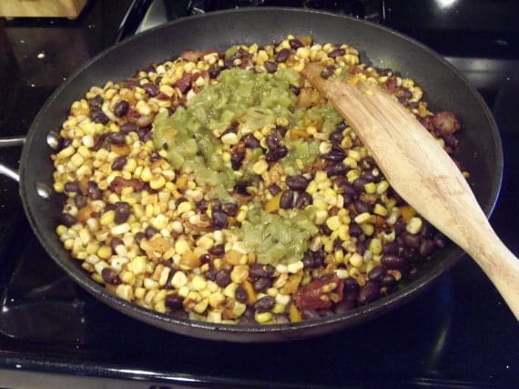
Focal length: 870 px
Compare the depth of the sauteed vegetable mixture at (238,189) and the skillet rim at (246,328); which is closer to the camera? The skillet rim
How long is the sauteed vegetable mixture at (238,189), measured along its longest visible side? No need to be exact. ~10 in
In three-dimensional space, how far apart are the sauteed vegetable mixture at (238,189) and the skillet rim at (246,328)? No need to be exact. ~5 in
